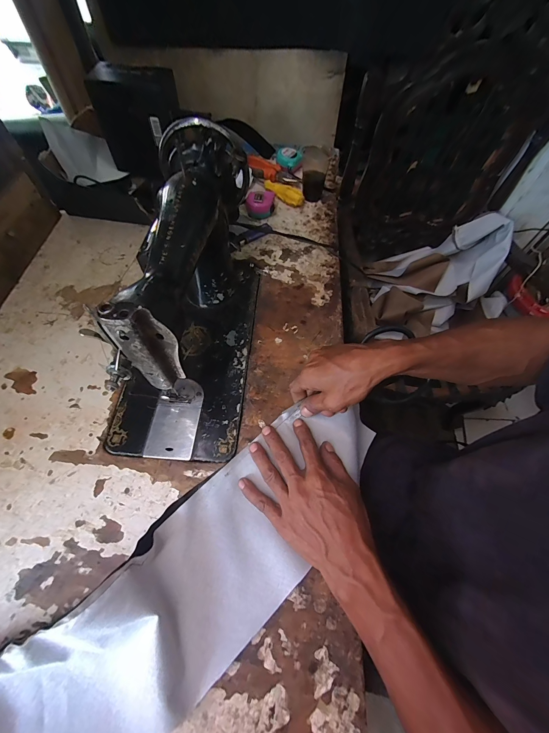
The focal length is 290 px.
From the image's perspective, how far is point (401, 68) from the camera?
0.621m

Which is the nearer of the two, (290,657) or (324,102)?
(290,657)

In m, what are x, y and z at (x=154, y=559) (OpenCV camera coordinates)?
(-0.128, 0.207, 0.307)

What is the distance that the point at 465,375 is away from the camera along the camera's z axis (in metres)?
0.338

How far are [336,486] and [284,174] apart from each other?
661 millimetres

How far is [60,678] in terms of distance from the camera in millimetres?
271

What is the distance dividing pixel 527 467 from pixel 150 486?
39.4 centimetres

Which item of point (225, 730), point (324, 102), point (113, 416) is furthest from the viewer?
point (324, 102)

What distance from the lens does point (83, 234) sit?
0.570 metres

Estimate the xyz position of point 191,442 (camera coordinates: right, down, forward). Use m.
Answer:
(-0.111, 0.101, 0.384)

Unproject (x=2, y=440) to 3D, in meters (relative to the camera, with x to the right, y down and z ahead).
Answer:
(-0.359, 0.098, 0.378)

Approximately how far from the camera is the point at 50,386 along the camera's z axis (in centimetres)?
41.8

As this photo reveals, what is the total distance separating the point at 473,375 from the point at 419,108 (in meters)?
0.746

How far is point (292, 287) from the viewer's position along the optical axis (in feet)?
1.715

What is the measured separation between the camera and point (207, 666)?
0.275m

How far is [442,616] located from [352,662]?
102 millimetres

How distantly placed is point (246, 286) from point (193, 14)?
744mm

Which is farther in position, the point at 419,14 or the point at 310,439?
the point at 419,14

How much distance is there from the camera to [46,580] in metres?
0.310

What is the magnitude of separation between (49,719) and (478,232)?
1.224 metres

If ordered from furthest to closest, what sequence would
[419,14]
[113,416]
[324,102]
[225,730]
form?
[324,102] > [419,14] > [113,416] > [225,730]

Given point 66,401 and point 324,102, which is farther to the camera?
point 324,102

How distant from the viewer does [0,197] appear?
0.590 meters
